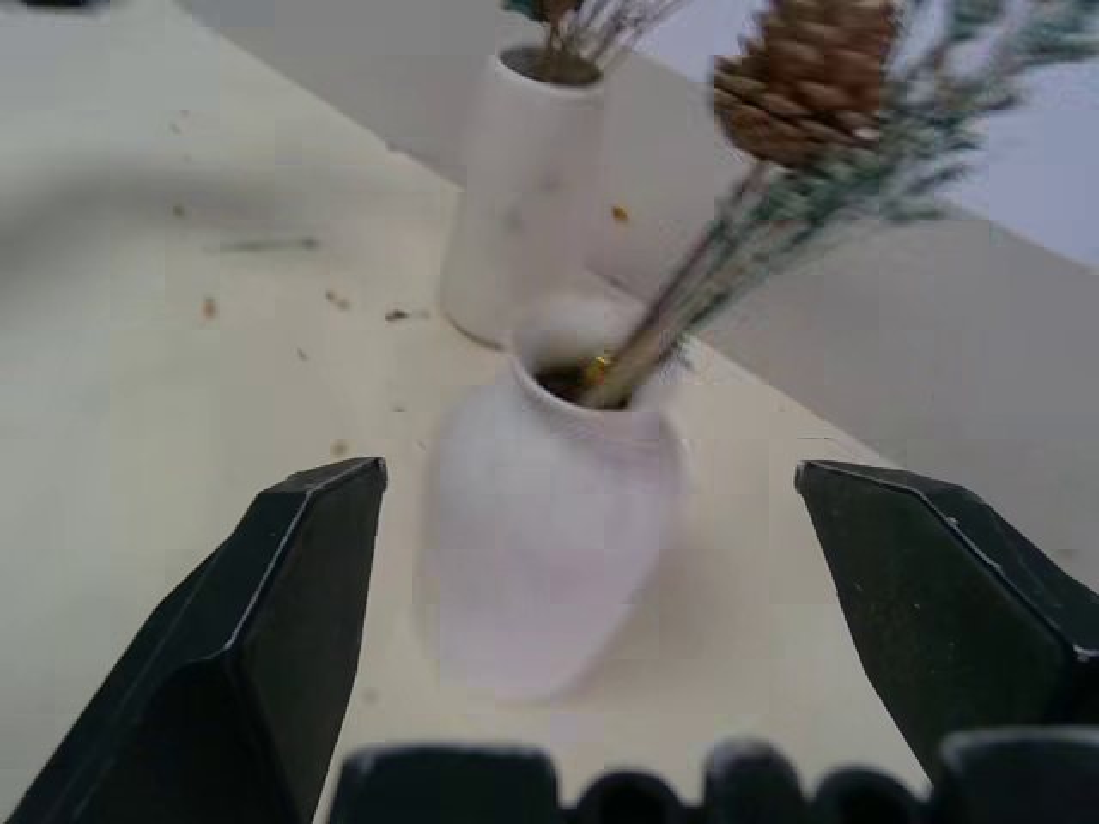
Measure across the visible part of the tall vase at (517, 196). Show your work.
Actual span ≈ 6.4 cm
Edge pixels: (466, 187), (592, 211)
Apparent span = √((592 - 466)² + (211 - 187)²) = 128 px
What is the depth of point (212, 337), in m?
0.340
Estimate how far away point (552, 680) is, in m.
0.234
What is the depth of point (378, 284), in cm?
39.7
